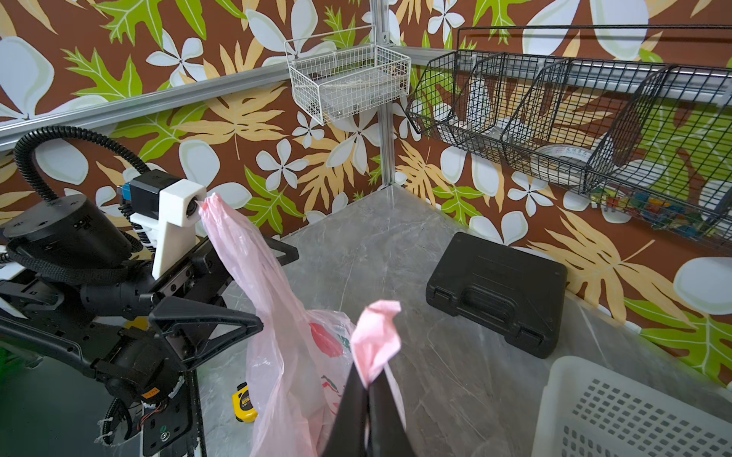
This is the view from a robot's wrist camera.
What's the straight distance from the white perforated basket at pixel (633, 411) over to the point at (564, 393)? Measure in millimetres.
I'd say 78 millimetres.
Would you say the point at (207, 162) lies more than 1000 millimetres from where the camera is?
no
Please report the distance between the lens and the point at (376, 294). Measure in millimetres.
Estimated at 606 millimetres.
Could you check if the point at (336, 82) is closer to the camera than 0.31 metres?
no
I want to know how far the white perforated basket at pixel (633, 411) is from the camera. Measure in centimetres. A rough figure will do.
The depth is 34 centimetres.
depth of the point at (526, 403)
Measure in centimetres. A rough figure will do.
The point at (526, 403) sits about 42 centimetres away.
